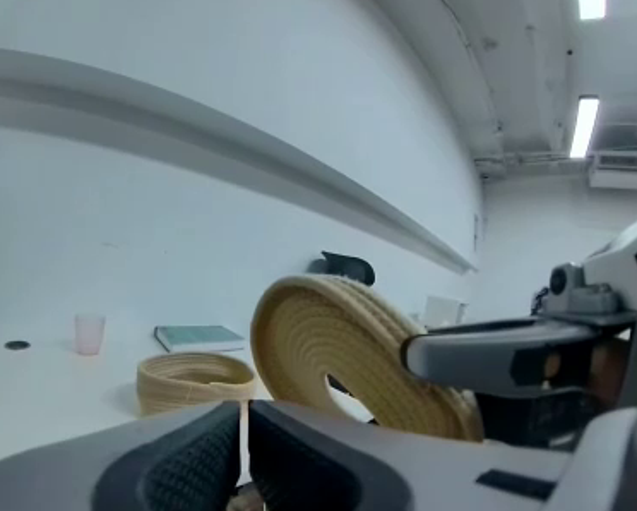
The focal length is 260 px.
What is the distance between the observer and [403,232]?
2.12 metres

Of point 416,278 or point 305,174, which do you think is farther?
point 416,278

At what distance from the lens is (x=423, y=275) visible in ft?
8.47

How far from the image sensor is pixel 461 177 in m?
3.25

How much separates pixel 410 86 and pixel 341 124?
1283 mm

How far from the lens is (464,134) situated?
360.1 cm

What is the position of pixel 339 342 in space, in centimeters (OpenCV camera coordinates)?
(1.7, 6.2, 18.5)

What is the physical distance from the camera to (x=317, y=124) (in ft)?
3.43

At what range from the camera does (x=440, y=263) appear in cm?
307.8

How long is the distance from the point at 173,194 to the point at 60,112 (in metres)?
0.43

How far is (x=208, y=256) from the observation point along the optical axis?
0.84m

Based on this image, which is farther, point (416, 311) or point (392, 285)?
point (416, 311)

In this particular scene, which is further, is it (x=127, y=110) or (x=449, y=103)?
(x=449, y=103)

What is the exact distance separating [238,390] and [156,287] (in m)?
0.52

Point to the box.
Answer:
[194, 379]

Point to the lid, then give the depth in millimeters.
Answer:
[350, 355], 181 millimeters

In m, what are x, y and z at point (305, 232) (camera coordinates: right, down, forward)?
(-0.058, -0.108, 1.221)

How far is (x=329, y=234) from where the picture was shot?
53.85 inches

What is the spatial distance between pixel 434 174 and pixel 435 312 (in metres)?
1.17
